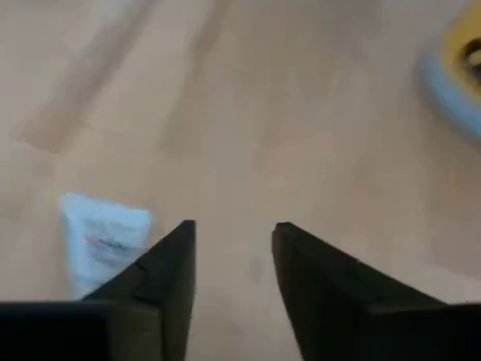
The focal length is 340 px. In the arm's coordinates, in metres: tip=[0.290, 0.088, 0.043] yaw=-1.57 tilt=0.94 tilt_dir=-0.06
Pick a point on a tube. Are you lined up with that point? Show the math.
Tube: pixel (103, 240)
Going straight down, the gripper lands at: (212, 283)
Error right in the picture ~ -0.052 m
Error up in the picture ~ 0.017 m
Picture right, in the arm's axes = (cos(yaw), sin(yaw)) = (cos(-1.57), sin(-1.57)) = (0.001, -1.000)
Picture up, in the arm's axes = (-sin(yaw), cos(yaw)) = (1.000, 0.001)
Move = error right * picture right + error up * picture up = -0.052 * (0.001, -1.000) + 0.017 * (1.000, 0.001) = (0.017, 0.052) m
Target = tip + move = (0.290, 0.088) + (0.017, 0.052) = (0.307, 0.140) m
Length of the move = sqrt(0.017**2 + 0.052**2) = 0.055 m
Lined up (within 0.02 m)? 0.055 >= 0.02, so no
